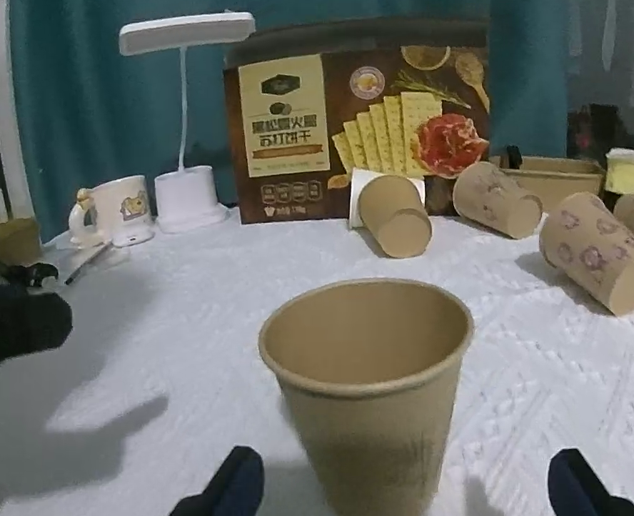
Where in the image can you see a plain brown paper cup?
x=372, y=405
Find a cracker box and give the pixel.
x=358, y=119
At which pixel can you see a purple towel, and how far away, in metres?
No purple towel visible
